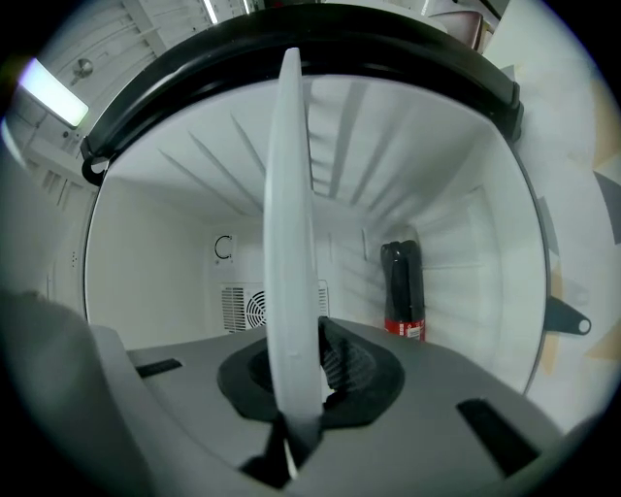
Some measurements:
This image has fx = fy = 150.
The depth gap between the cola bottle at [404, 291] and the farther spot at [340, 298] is 4.5 centimeters.
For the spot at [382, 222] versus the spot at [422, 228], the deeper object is the spot at [382, 222].
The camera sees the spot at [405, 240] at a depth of 21.4 centimeters.
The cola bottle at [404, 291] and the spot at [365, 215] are 13.6 centimeters apart.
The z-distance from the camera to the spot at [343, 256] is 23.8 centimeters.
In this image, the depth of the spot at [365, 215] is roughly 24.1 centimeters.
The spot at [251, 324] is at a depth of 22.6 centimeters.
